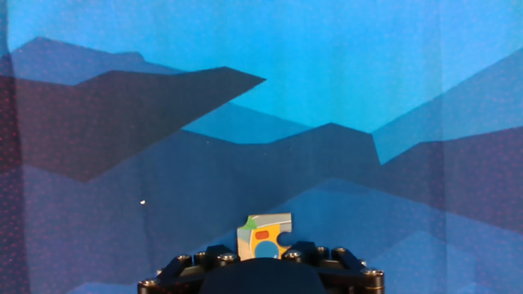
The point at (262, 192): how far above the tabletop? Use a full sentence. Relative to the tabletop, the height of the point at (262, 192) is 0.0 centimeters.
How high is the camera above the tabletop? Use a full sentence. The lens's height over the tabletop is 26.0 centimeters.
